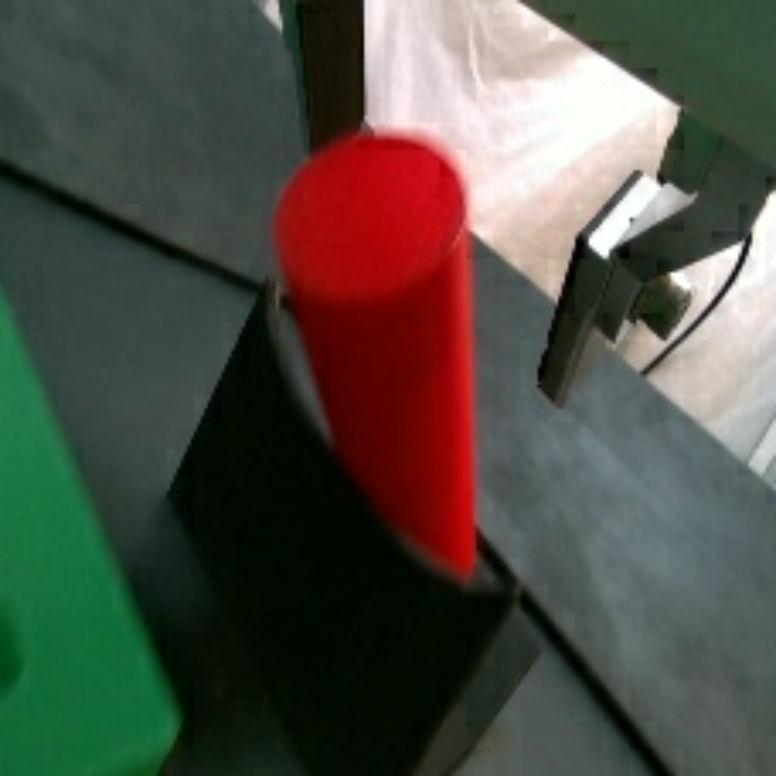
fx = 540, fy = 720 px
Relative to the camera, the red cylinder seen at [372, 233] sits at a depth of 12.7 centimetres.
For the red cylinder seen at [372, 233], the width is 4.3 centimetres.
